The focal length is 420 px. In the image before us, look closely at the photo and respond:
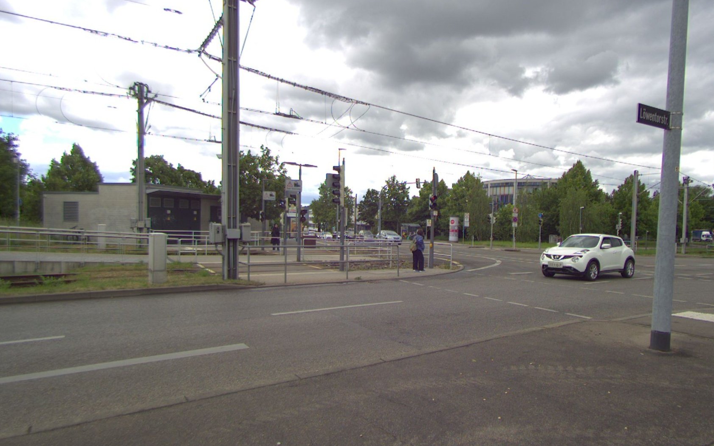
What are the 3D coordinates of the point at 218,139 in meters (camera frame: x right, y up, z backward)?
(-3.63, 2.09, -11.08)

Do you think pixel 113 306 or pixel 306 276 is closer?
pixel 113 306

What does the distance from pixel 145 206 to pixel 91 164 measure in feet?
67.2

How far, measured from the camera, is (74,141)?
42.3 meters

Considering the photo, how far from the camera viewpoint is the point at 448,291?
10.1m

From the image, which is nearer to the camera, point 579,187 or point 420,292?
point 420,292

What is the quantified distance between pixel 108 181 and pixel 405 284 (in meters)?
24.4

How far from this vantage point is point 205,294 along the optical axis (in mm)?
9051

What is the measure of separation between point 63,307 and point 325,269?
8.09 meters

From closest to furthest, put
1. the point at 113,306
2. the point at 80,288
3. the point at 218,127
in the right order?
the point at 113,306, the point at 80,288, the point at 218,127

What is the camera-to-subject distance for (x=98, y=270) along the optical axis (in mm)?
12736

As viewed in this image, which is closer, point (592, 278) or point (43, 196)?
point (592, 278)

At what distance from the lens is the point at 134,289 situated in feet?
29.8

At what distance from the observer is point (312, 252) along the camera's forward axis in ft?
73.8

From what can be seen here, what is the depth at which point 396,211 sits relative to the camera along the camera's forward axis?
78419 millimetres

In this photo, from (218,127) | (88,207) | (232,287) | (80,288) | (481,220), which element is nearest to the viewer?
(80,288)

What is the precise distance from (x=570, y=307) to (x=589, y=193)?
211ft

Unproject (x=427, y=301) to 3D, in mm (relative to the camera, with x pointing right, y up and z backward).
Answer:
(1476, -1568, -8666)

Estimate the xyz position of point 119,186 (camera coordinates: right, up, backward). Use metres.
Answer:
(-15.35, 2.25, -27.31)

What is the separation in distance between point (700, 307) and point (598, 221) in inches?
2168

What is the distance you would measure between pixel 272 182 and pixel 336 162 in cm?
1697

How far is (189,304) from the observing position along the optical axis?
788cm

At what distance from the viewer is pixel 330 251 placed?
23.8 metres
